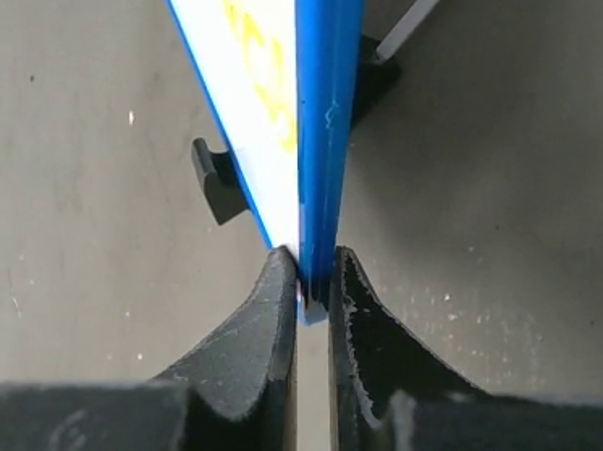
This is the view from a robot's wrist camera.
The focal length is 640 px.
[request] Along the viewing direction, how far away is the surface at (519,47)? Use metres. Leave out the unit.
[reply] 0.146
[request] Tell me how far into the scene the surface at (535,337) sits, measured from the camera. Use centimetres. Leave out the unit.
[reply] 14.8
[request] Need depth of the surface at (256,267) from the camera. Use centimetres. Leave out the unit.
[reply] 22.4
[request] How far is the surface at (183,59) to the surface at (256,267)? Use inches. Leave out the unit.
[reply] 3.6
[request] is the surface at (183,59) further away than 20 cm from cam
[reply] Yes.
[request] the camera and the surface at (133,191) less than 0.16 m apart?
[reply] No.
